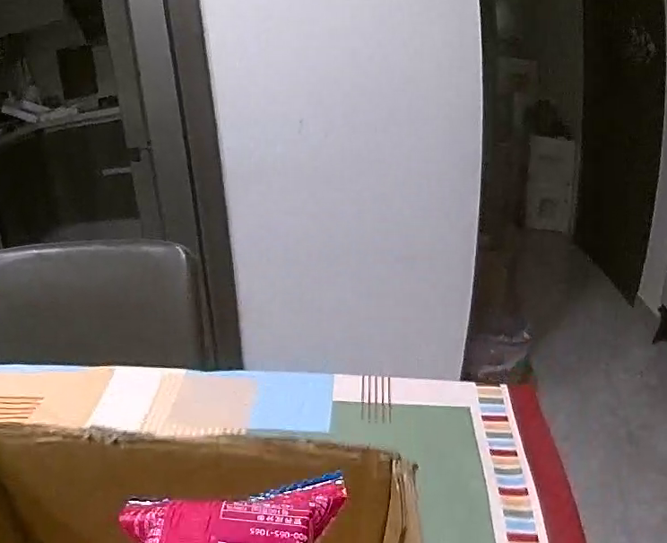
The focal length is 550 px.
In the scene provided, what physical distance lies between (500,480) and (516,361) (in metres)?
1.29

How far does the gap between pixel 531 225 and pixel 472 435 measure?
312.0 centimetres

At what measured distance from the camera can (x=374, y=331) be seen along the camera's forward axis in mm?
1436

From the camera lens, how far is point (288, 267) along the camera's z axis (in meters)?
1.38

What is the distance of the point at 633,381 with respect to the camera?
1.89 metres

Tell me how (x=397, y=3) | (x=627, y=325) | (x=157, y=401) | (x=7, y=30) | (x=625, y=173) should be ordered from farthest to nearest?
1. (x=7, y=30)
2. (x=625, y=173)
3. (x=627, y=325)
4. (x=397, y=3)
5. (x=157, y=401)

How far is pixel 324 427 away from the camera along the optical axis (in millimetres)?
493

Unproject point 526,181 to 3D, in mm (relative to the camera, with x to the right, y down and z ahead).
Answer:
(1194, -597, 3253)

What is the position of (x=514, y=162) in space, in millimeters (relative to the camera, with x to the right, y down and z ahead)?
(1133, -721, 3295)

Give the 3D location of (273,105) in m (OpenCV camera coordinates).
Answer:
(-0.116, -0.379, 1.216)

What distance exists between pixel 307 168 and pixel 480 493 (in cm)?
96.6

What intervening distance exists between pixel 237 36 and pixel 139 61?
395 mm

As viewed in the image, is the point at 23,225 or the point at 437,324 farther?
the point at 23,225

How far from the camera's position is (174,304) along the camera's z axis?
62.9cm

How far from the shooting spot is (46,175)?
3249 mm

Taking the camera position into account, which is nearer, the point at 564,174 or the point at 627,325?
the point at 627,325

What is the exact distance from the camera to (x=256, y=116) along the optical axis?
122.8 centimetres

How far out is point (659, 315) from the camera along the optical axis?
2.22m

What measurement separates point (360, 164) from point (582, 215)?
7.786ft

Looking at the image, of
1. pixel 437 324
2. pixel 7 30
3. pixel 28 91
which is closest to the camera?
pixel 437 324

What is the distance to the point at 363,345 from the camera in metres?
1.45

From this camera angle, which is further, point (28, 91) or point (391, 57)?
point (28, 91)

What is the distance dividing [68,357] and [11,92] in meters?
3.57
